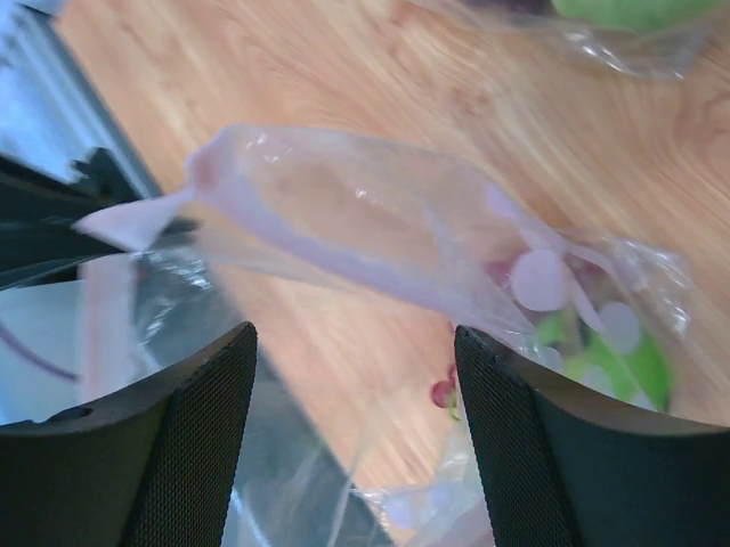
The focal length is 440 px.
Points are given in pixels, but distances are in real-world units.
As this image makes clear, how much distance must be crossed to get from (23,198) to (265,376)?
0.332 meters

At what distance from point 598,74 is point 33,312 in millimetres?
464

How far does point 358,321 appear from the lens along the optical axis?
365 millimetres

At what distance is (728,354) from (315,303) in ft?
0.935

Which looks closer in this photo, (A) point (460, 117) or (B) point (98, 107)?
(A) point (460, 117)

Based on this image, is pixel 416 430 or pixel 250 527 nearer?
pixel 416 430

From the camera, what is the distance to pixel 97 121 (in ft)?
1.568

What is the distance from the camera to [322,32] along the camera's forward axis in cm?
34.8

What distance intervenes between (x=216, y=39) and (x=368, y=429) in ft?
1.216

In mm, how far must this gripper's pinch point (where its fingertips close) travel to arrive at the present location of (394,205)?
196

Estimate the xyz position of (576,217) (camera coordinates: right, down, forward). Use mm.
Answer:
(140, -35, 283)

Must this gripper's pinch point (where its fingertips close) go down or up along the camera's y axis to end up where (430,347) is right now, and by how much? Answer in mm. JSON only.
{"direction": "down", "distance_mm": 38}

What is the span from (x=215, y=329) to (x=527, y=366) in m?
0.385

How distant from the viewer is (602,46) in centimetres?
26.0

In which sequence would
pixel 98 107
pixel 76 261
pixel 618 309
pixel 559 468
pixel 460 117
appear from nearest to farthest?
pixel 559 468 < pixel 76 261 < pixel 618 309 < pixel 460 117 < pixel 98 107

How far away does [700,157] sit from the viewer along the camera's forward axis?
250mm

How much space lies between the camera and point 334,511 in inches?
15.67

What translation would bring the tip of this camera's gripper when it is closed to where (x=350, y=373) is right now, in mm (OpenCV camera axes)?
(-7, 66, 225)

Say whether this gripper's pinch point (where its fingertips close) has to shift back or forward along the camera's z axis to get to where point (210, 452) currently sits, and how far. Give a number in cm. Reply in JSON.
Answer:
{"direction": "back", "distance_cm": 4.7}

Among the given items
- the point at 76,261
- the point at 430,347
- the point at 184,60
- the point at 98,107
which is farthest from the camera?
the point at 98,107

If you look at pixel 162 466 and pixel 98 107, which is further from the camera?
pixel 98 107

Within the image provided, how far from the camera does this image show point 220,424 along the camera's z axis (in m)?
0.109

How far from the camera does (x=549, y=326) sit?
0.276 m

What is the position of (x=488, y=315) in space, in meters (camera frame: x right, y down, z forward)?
(0.086, 0.029, 0.295)

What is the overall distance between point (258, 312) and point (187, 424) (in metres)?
0.329

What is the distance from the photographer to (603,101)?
0.268m

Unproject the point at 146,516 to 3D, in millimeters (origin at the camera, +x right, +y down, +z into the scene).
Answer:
(-35, 41, 72)
